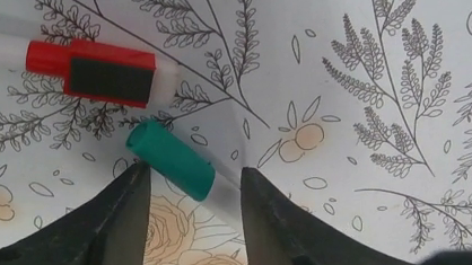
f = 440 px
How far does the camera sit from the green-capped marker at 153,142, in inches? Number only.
5.4

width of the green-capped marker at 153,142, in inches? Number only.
0.5

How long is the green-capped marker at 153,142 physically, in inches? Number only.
1.3

